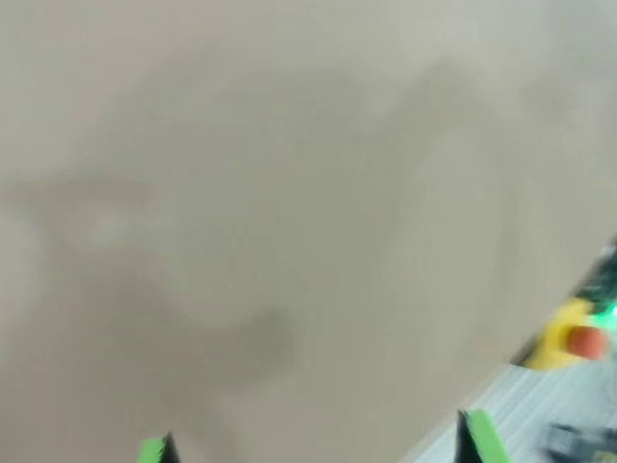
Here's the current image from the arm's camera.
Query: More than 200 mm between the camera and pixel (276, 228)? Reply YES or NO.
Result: YES
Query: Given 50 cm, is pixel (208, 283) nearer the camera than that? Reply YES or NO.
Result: YES
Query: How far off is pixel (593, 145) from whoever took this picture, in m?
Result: 0.42 m
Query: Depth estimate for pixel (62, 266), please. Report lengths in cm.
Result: 24 cm
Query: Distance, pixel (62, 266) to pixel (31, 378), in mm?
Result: 61 mm
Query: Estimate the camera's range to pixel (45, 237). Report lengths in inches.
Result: 9 in
